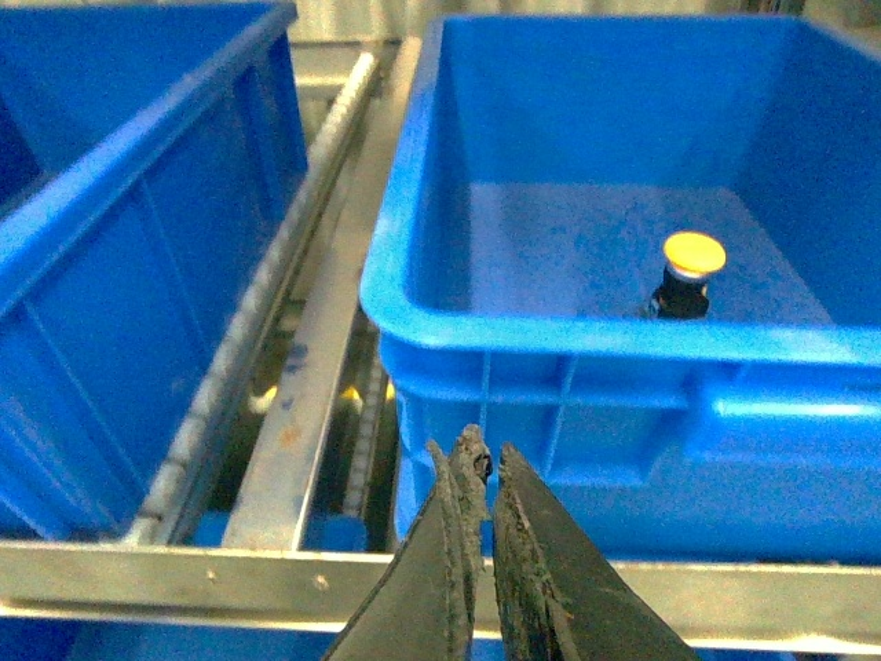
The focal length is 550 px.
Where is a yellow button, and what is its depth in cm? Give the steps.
Pixel: (693, 254)
Opposite edges: (665, 254), (724, 254)
Apparent size = 724 - 665 = 59 px
Physical size ≈ 3.8 cm
Depth = focal length * physical size / apparent size = 550 * 3.8 / 59 = 35.4 cm
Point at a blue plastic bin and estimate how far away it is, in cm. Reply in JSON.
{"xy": [680, 437], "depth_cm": 19.2}
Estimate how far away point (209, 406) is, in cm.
38.3
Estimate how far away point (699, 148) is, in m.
0.57
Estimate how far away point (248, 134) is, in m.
0.47
